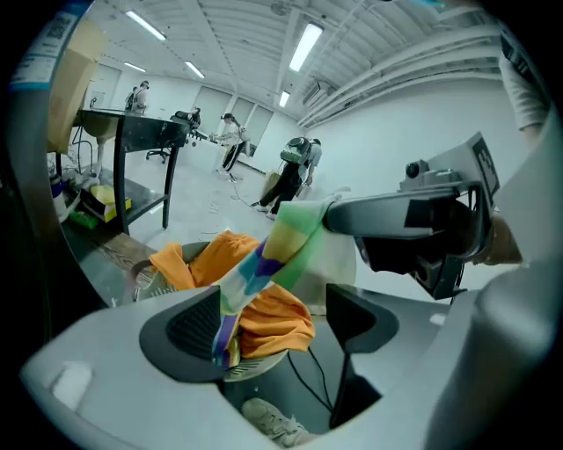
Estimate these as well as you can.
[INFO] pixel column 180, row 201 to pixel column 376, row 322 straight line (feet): 6
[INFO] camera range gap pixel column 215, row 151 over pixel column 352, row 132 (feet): 2
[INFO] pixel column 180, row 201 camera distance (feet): 4
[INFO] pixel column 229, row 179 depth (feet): 9
